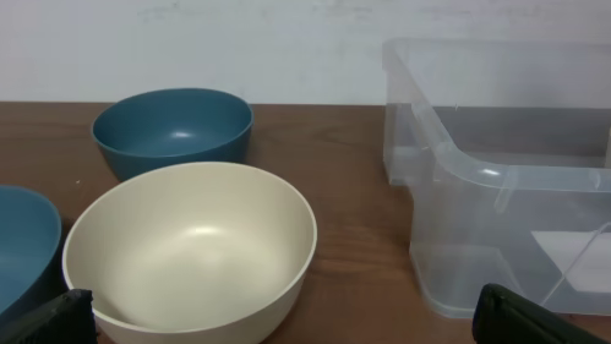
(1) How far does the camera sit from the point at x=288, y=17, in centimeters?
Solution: approximately 53.3 centimeters
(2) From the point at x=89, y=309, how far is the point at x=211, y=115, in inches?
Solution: approximately 15.5 inches
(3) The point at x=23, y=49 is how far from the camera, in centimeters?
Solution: approximately 53.9 centimeters
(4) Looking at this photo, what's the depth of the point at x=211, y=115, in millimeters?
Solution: approximately 465 millimeters
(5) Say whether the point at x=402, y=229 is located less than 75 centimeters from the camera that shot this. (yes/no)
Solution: yes
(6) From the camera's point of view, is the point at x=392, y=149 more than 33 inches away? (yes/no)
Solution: no
